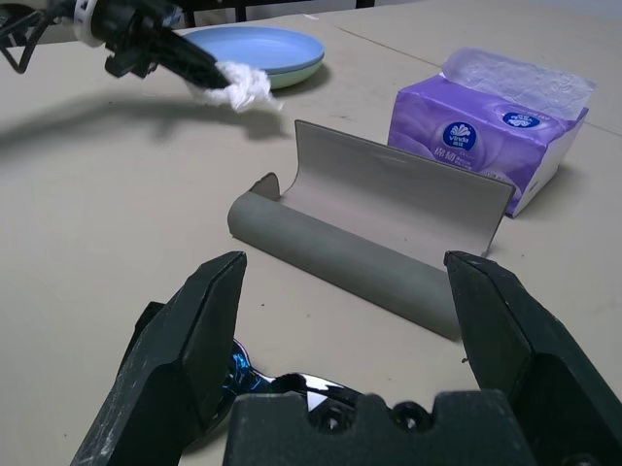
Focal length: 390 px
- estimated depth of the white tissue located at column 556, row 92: 27 centimeters.
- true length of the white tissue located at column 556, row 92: 11 centimeters.
